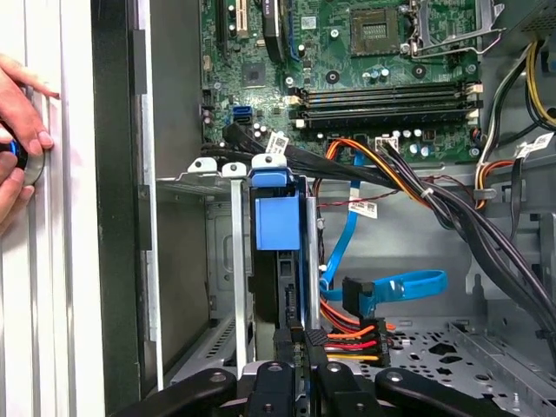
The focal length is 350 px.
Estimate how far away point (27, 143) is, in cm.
33.2
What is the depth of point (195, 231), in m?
0.30
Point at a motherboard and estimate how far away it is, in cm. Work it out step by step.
Pixel: (314, 71)
Endpoints: (202, 81), (479, 81)
Apparent span = 479 - 202 = 277 px
Physical span: about 24.0 cm
Depth = focal length * physical span / apparent span = 350 * 24.0 / 277 = 30.3 cm
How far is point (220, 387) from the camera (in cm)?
10.1
